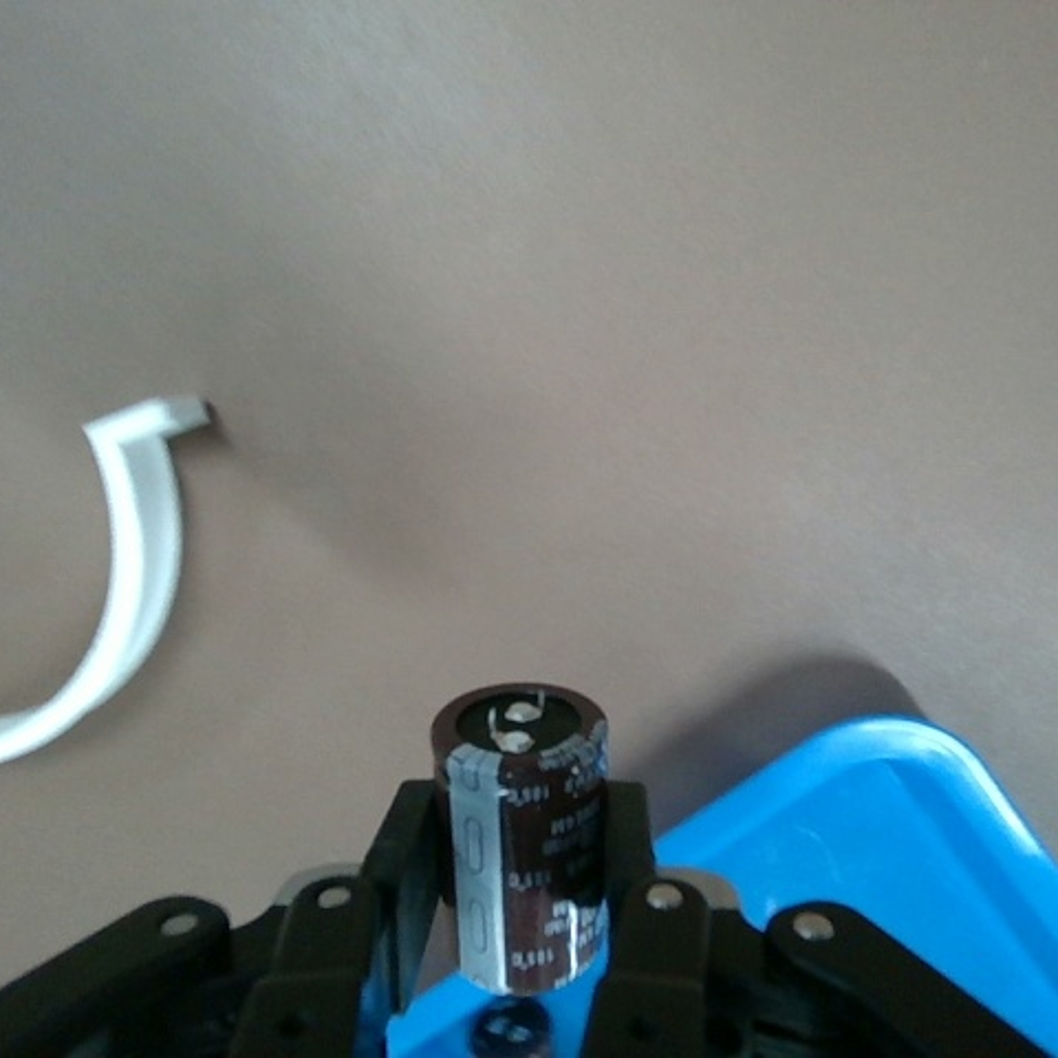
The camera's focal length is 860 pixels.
Pushing the dark brown electrolytic capacitor to the white curved strip moves it, in depth from the camera, farther
For the white curved strip versus the dark brown electrolytic capacitor in the camera frame, the vertical direction is up.
For it to be horizontally centred in the picture, the white curved strip would have to travel to the right.
In this photo, the way the dark brown electrolytic capacitor must go, left or right, to reach the white curved strip is left.
